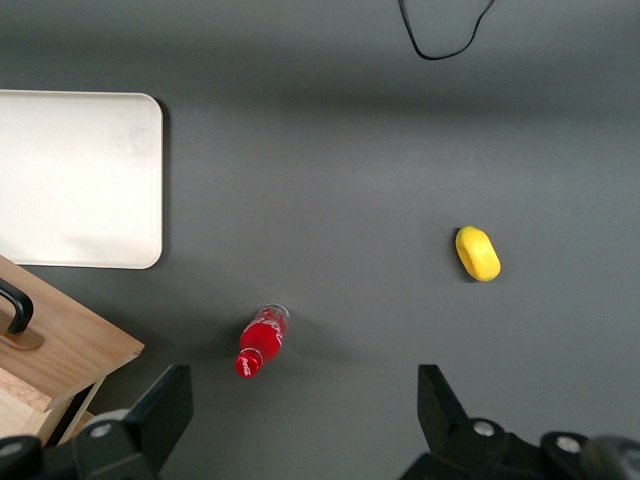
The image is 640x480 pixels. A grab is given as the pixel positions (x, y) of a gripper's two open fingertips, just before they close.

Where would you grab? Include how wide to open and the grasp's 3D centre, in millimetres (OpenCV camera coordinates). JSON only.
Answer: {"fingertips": [[455, 268], [494, 239]], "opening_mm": 74, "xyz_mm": [226, 20, 578]}

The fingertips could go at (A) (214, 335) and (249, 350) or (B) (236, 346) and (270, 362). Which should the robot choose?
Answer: B

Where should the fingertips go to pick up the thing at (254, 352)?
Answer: [[233, 346], [270, 366]]

